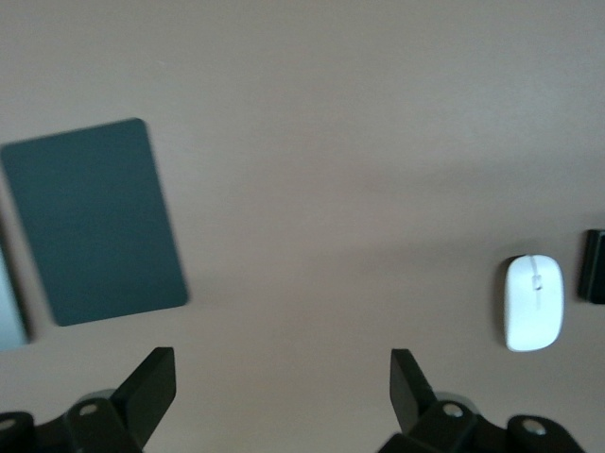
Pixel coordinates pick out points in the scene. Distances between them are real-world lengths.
[request] Give me the direct distance from the point at column 201, row 54 to the point at column 575, row 83. Use a full sentence.
[reply] The Euclidean distance from the point at column 201, row 54 to the point at column 575, row 83 measures 38 cm.
[request] How far away does the point at column 395, row 373 sit from the point where this was shot? Use a full sentence.
[reply] The camera's distance to the point at column 395, row 373 comes out to 14 cm.
[request] Need depth of the point at column 532, row 41 from the camera. Use a full sentence.
[reply] The scene depth at the point at column 532, row 41 is 37 cm.
[request] What's the depth of the point at column 370, row 209 in this frame? Use a full sentence.
[reply] The z-distance from the camera to the point at column 370, row 209 is 40 cm.
[request] What depth would a depth sensor at the camera report for the point at column 103, row 36? Use a full sentence.
[reply] Looking through the camera, the point at column 103, row 36 is about 36 cm away.
[request] From the camera, how far is the point at column 138, row 97? Use a full sentence.
[reply] From the viewpoint of this photo, the point at column 138, row 97 is 37 cm away.
[request] Would the point at column 201, row 54 be more than 22 cm from the camera in this shot?
[reply] yes
[request] What is the distance between the camera and the point at column 575, row 83? Use a full sentence.
[reply] Seen from the camera, the point at column 575, row 83 lies at a depth of 37 cm.
